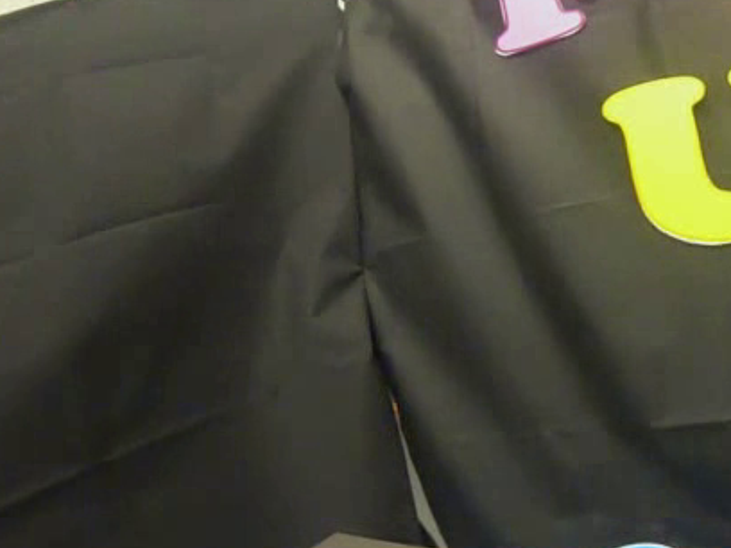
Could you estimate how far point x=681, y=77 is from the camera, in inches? Depth: 31.1 in.
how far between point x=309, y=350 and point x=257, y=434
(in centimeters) 19.1 cm or so.
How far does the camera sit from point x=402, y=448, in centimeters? It's 105.3 cm away.
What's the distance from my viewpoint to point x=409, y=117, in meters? Looks like 1.117 m.
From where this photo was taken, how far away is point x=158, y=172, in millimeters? Roughly 1005 mm.
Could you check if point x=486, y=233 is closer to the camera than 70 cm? No
